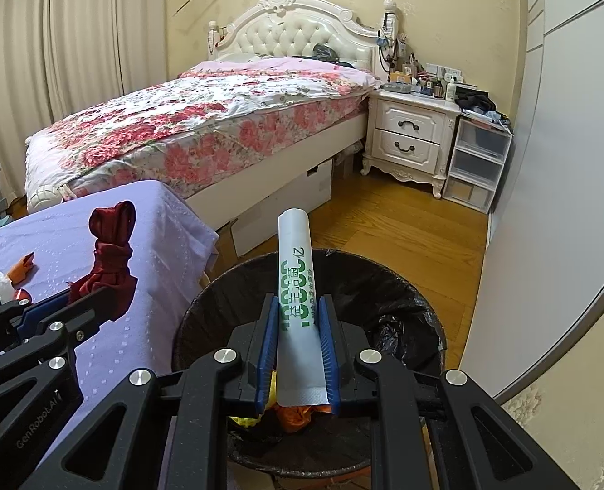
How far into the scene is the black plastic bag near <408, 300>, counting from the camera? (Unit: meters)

0.304 meters

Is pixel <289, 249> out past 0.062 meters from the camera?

yes

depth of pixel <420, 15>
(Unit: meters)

1.250 meters

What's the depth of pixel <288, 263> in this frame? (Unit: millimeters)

128 millimeters

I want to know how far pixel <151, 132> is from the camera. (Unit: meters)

0.623 meters

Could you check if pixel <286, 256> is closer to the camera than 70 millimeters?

no

